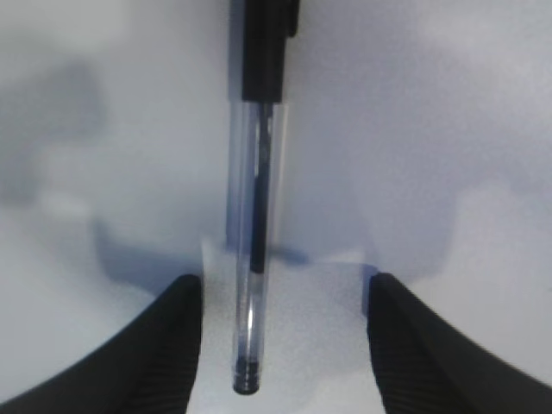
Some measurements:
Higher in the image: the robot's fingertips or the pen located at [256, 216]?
the pen located at [256, 216]
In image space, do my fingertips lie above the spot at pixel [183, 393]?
yes
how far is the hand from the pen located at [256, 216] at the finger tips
2.7 cm
